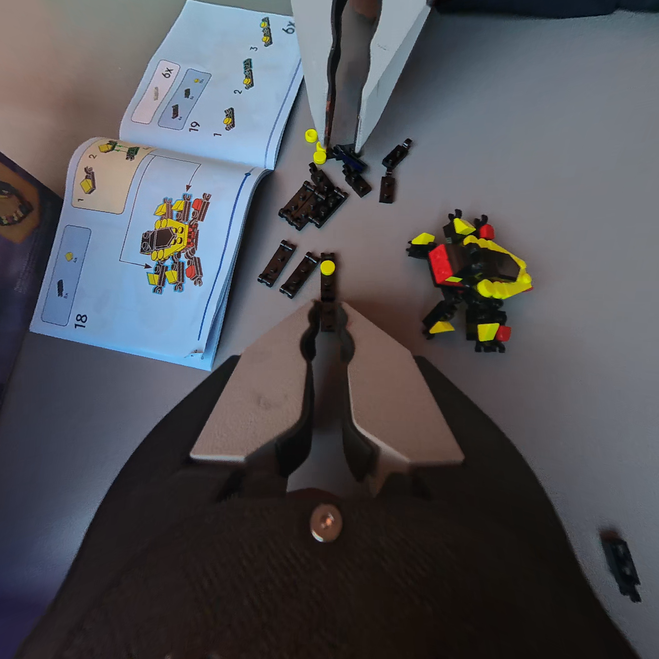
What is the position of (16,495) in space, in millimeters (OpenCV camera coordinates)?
(-149, 79, 132)

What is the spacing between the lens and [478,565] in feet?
0.147

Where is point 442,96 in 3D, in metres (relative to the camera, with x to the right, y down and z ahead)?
(0.077, -0.159, 0.190)

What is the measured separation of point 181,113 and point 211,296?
134mm

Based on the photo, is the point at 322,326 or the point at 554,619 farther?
the point at 322,326

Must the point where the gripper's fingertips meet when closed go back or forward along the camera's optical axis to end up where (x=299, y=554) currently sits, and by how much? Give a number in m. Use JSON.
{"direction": "back", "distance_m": 0.106}

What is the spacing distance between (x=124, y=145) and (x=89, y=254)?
0.224ft

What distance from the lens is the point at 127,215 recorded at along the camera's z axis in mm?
149

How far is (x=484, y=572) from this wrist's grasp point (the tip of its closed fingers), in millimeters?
123

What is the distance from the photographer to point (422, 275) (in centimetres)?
16.0

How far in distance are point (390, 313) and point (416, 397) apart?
80mm

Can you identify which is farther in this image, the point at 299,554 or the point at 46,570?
the point at 46,570

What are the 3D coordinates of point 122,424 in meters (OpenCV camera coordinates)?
(-0.105, 0.048, 0.140)

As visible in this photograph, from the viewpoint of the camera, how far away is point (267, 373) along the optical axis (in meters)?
0.088

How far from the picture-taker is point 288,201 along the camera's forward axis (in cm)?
16.8

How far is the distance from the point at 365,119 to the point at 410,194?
0.159ft

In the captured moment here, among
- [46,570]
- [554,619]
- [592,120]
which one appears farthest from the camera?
[592,120]

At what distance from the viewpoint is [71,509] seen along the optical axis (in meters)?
0.131

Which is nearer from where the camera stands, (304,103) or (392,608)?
(392,608)

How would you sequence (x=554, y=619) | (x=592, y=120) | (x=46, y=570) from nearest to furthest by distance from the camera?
(x=554, y=619) → (x=46, y=570) → (x=592, y=120)

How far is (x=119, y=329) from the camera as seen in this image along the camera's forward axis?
5.75 inches

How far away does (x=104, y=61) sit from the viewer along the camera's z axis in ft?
0.639

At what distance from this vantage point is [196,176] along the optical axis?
15.2 cm

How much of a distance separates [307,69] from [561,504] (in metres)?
0.253

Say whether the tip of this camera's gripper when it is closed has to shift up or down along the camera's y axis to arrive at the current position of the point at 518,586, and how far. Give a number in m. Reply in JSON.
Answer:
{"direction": "down", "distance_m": 0.055}

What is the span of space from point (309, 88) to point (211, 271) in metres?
0.113

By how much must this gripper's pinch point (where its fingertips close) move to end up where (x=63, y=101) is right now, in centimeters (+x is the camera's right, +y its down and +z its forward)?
(-17.9, -13.9, 3.4)
